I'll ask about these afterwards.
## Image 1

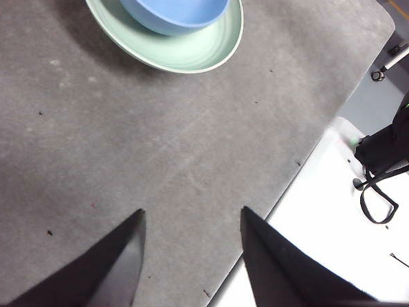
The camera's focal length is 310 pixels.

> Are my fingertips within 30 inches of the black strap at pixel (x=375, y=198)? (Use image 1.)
yes
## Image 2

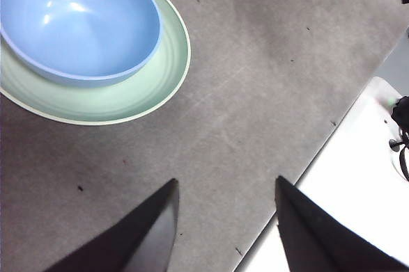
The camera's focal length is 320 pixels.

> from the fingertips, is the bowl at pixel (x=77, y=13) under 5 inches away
no
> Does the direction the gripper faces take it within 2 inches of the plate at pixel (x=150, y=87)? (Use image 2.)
no
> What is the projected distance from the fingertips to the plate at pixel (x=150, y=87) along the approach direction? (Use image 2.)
8.4 inches along the approach axis.
